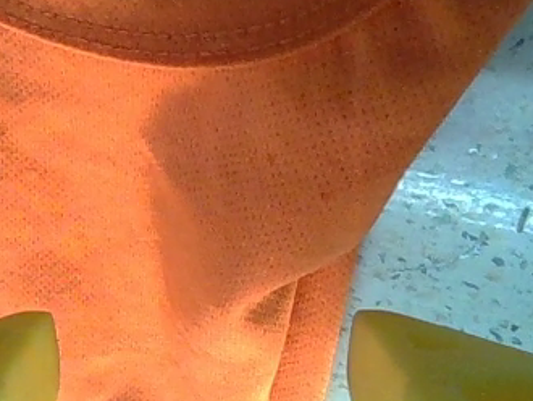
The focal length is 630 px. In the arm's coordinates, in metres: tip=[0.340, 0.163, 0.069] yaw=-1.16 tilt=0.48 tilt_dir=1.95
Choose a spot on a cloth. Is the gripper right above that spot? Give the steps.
Cloth: at (91, 33)
Going straight down, the gripper lands at: (288, 215)
Error right in the picture ≈ -0.043 m
Error up in the picture ≈ 0.031 m
Picture right, in the arm's axes = (cos(yaw), sin(yaw)) = (cos(-1.16), sin(-1.16)) = (0.399, -0.917)
Picture up, in the arm's axes = (-sin(yaw), cos(yaw)) = (0.917, 0.399)
Move = error right · picture right + error up · picture up = -0.043 · (0.399, -0.917) + 0.031 · (0.917, 0.399) = (0.011, 0.052) m
Goal = tip + move = (0.340, 0.163) + (0.011, 0.052) = (0.351, 0.215) m
Length of the move = √(0.011² + 0.052²) = 0.053 m
Lined up (within 0.02 m)? 0.053 ≥ 0.02, so no
